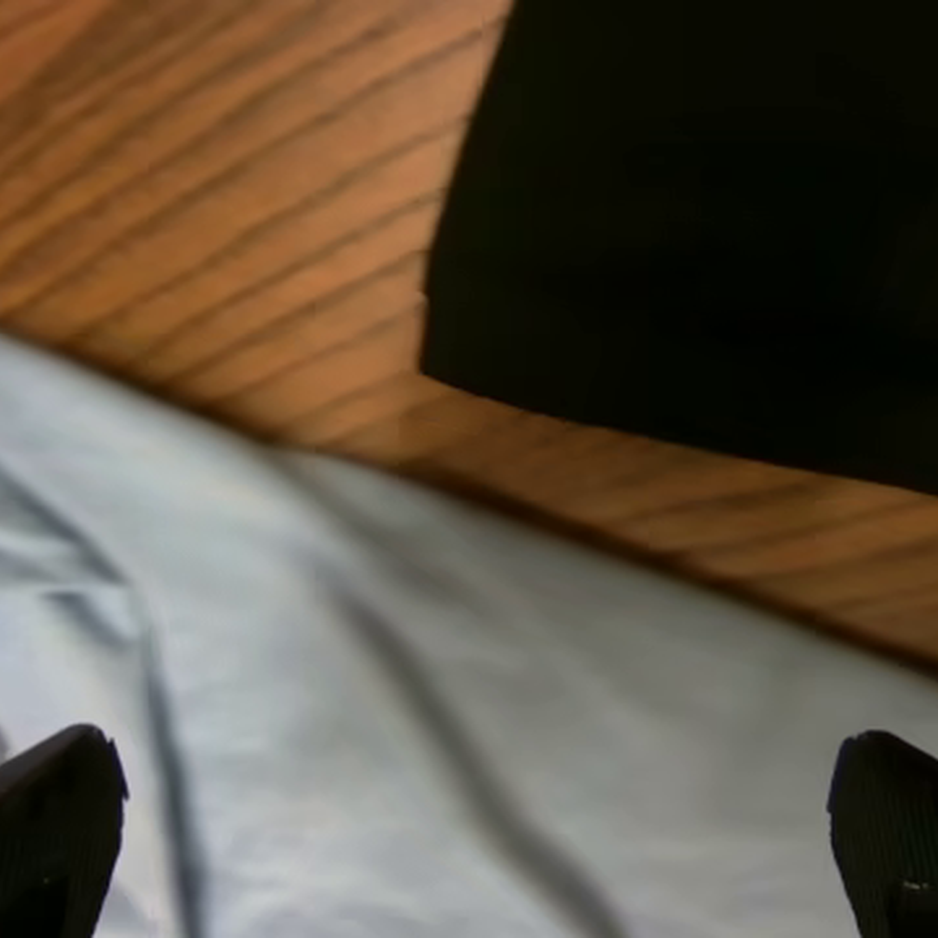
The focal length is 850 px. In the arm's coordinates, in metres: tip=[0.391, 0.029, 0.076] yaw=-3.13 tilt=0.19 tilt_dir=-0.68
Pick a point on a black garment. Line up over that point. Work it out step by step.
Black garment: pixel (874, 238)
Going straight down, the gripper lands at: (535, 514)
Offset right in the image: about 0.058 m
Offset up in the image: about 0.055 m
Image right, in the arm's axes = (cos(yaw), sin(yaw)) = (cos(-3.13), sin(-3.13)) = (-1.000, -0.012)
Image up, in the arm's axes = (-sin(yaw), cos(yaw)) = (0.012, -1.000)
Move = offset right * image right + offset up * image up = 0.058 * (-1.000, -0.012) + 0.055 * (0.012, -1.000) = (-0.057, -0.056) m
New position = tip + move = (0.391, 0.029) + (-0.057, -0.056) = (0.334, -0.027) m
Length of the move = sqrt((-0.057)^2 + (-0.056)^2) = 0.080 m
Lined up to begin with (within 0.02 m)? 0.080 >= 0.02, so no
